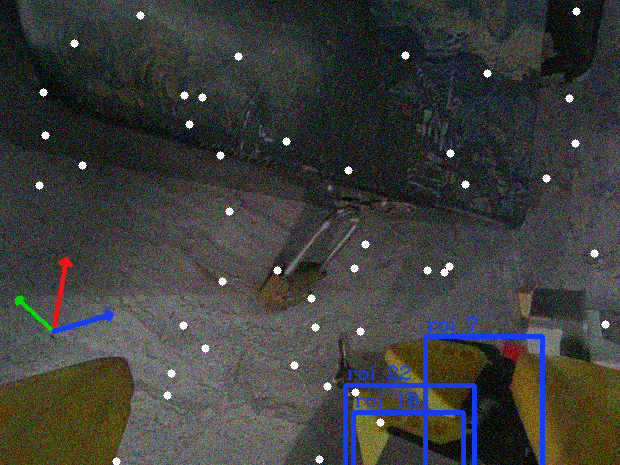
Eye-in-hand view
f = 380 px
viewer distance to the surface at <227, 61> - 8.8 cm
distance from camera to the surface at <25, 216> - 13.0 cm
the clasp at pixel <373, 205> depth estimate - 15.0 cm
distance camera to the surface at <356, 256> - 25.6 cm
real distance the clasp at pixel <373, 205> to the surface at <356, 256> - 10.9 cm
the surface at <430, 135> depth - 15.0 cm
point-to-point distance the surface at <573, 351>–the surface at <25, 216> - 20.5 cm
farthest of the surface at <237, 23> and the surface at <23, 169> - The surface at <23, 169>
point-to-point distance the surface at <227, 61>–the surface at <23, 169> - 9.0 cm
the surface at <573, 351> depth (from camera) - 14.3 cm
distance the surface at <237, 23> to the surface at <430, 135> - 9.0 cm
